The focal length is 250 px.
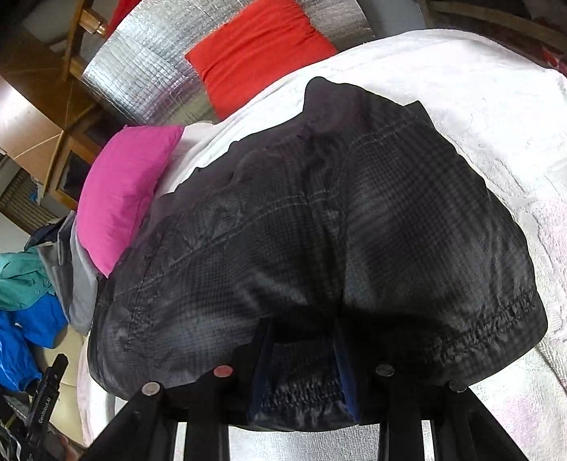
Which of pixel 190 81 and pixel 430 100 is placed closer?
pixel 430 100

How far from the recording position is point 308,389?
92 millimetres

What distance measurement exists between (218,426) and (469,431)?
0.232 ft

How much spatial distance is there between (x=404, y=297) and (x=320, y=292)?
0.132ft

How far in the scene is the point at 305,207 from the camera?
0.443 feet

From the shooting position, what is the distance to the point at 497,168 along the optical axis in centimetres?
12.1

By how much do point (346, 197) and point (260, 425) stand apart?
0.13 metres

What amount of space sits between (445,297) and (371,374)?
41mm

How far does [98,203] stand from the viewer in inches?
18.08

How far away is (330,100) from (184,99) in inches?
35.24

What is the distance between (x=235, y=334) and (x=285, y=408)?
45 millimetres

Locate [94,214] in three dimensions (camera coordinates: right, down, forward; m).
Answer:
(-0.458, -0.055, 0.462)

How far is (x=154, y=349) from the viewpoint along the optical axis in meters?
0.15

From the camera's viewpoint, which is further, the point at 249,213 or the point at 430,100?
the point at 430,100

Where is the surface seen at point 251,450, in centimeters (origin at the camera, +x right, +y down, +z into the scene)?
(-2.5, 13.9, 10.9)

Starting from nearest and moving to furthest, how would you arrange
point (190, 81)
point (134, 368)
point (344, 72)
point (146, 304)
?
point (134, 368)
point (146, 304)
point (344, 72)
point (190, 81)

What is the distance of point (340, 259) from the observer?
113 millimetres

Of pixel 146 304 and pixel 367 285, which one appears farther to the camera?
pixel 146 304

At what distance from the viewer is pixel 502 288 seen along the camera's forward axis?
0.06m

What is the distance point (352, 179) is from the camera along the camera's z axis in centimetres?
12.4

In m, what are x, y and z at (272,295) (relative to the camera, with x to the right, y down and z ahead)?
(-0.005, 0.032, 0.117)

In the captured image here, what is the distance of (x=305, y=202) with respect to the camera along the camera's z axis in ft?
0.45

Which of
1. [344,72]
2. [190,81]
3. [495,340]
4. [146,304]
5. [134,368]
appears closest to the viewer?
[495,340]
